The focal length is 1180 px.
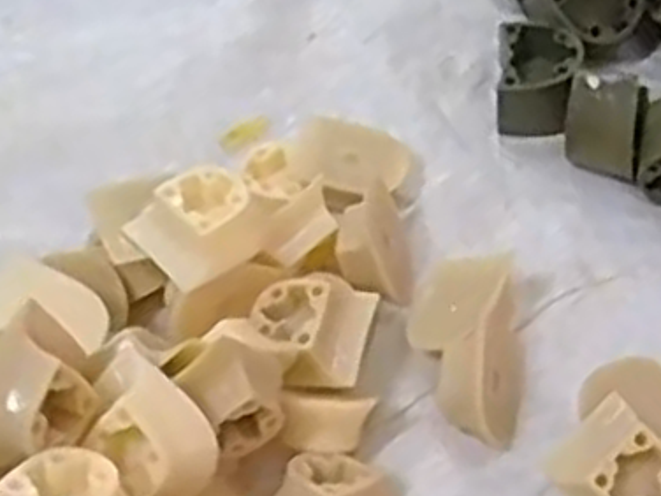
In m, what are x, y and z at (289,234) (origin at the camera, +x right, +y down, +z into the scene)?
(-0.016, -0.005, 0.489)

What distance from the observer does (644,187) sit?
20.11 inches

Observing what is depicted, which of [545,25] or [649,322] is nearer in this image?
[649,322]

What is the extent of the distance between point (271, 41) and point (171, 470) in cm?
27.8

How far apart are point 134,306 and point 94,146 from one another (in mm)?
102

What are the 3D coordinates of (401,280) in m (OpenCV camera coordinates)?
(0.030, 0.014, 0.493)

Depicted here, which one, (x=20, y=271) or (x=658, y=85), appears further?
(x=658, y=85)

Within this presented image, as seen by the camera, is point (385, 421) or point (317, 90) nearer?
point (385, 421)

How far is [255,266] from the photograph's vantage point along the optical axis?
0.47 metres

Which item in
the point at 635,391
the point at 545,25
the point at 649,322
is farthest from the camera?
the point at 545,25

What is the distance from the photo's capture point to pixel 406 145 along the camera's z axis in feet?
1.78

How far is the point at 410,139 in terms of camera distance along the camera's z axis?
0.55 metres

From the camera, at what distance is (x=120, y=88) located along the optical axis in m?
0.58

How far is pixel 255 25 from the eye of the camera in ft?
1.97

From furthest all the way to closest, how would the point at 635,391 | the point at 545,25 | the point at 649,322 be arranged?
the point at 545,25 → the point at 649,322 → the point at 635,391

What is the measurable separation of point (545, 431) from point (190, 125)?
8.83 inches

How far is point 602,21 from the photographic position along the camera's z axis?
1.832ft

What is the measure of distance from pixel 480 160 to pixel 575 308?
0.09 m

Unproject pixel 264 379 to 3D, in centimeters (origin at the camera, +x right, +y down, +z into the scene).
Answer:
(-2.3, 4.5, 40.9)

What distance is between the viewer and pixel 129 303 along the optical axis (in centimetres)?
48.4

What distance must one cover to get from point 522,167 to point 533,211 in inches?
0.97

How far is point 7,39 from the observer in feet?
1.98

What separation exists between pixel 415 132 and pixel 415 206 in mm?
44
